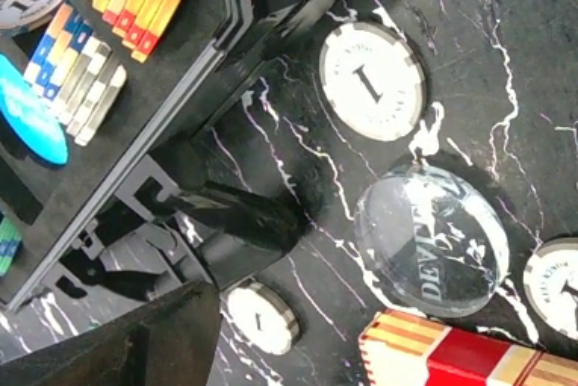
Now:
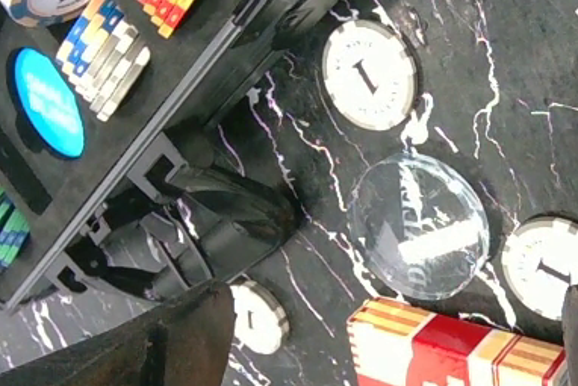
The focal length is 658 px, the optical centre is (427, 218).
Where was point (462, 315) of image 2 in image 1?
[480, 329]
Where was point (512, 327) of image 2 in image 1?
[533, 343]
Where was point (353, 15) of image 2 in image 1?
[351, 16]
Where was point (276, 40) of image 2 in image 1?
[266, 51]
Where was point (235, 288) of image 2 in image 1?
[240, 290]
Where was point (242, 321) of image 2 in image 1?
[249, 323]
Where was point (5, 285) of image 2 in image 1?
[4, 288]
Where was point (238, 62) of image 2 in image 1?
[222, 86]
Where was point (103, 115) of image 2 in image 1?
[81, 141]
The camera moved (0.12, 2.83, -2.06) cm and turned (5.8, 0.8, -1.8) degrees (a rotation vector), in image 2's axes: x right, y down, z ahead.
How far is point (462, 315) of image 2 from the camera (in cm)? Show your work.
In image 1: (480, 329)
Lens distortion: small
With the camera's turn undone = (480, 329) rotated by (-5.8, -0.8, 1.8) degrees = (467, 400)
Disparity in y = 400 − 315 = 85 px
Pixels from centre = 400 − 218 = 182 px
Depth = (focal length × move down − pixels from centre × move ahead) ÷ disparity = (658 × 2.83 − 182 × (-2.06)) ÷ 85 = (1862.14 − (-374.92)) ÷ 85 = 2237.06 ÷ 85 = 26.3 cm
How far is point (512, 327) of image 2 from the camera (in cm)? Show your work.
In image 1: (533, 343)
Lens distortion: small
With the camera's turn undone = (533, 343) rotated by (-5.8, -0.8, 1.8) degrees = (521, 416)
Disparity in y = 416 − 327 = 89 px
Pixels from centre = 416 − 218 = 198 px
Depth = (focal length × move down − pixels from centre × move ahead) ÷ disparity = (658 × 2.83 − 198 × (-2.06)) ÷ 89 = (1862.14 − (-407.88)) ÷ 89 = 2270.02 ÷ 89 = 25.5 cm
